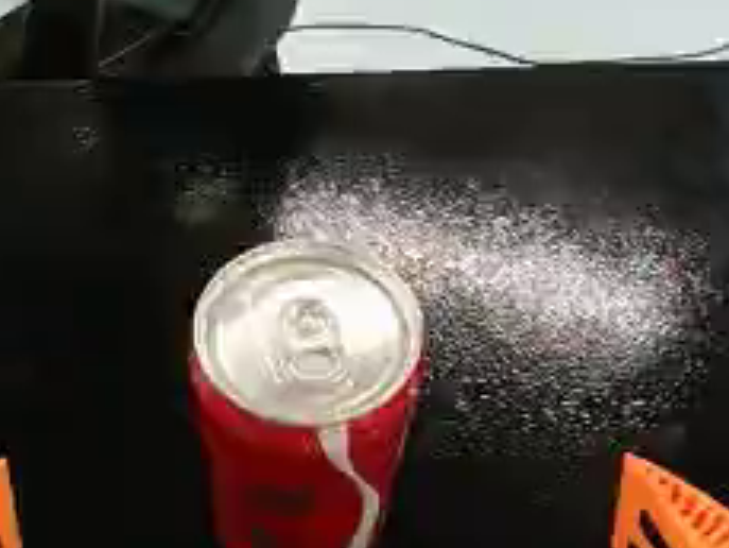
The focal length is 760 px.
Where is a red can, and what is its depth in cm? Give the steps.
Pixel: (310, 336)
Edges: (198, 412), (412, 412)
Size in the image = 412 − 198 = 214 px
True size ≈ 5.2 cm
Distance from the camera = focal length × true size / size in the image = 760 × 5.2 / 214 = 18.5 cm
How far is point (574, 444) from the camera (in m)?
0.284
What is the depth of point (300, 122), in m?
0.391
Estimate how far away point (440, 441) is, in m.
0.285
